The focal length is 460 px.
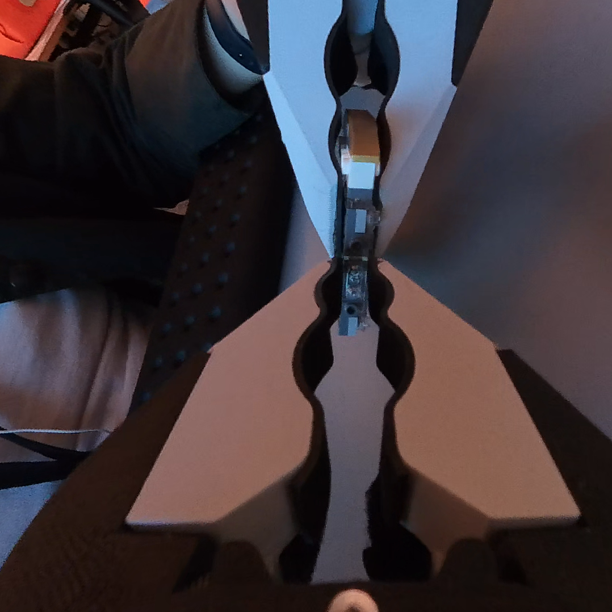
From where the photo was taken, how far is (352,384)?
0.201 meters

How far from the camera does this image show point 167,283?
1.040 feet

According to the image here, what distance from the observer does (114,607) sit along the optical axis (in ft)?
0.193

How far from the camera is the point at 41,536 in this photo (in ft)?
0.223

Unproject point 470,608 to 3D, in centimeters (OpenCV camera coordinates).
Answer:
(1.9, 3.4, 4.9)

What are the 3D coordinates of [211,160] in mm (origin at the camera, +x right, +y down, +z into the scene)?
(-66, -110, 350)

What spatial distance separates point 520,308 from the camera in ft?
0.523

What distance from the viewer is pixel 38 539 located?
0.068 metres

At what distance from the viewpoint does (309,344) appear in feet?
0.328

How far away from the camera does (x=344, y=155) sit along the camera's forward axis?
0.142 meters

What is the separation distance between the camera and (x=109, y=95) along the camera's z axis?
15.26 inches

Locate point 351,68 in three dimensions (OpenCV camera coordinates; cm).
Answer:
(2.0, -9.8, 18.5)
